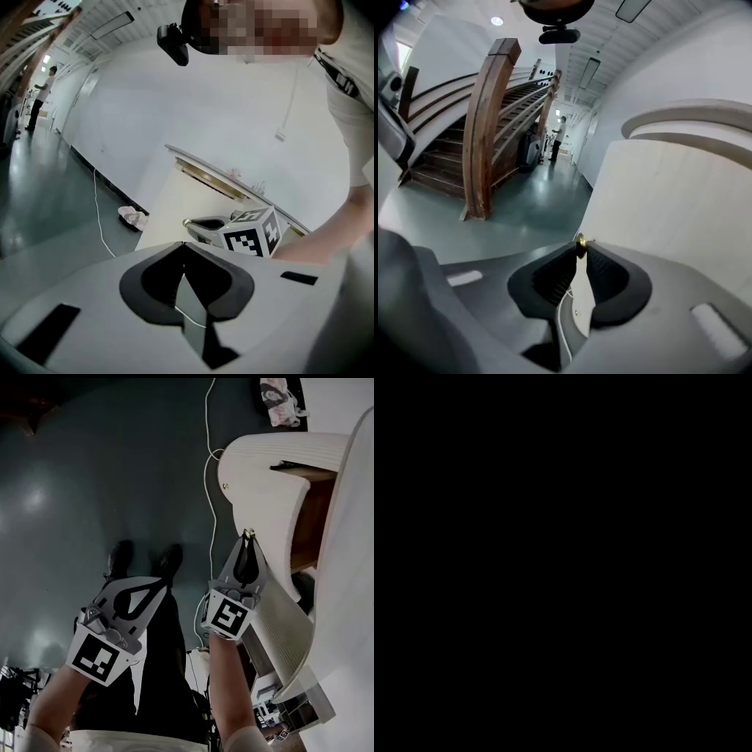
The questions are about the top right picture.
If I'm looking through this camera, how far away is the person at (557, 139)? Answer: 347.7cm
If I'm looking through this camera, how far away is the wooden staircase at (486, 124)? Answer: 58.0cm
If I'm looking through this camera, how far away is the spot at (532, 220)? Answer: 99.9cm
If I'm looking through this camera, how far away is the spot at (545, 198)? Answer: 139.5cm
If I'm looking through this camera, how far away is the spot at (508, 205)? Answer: 109.0cm
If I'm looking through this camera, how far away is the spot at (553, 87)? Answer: 203.6cm
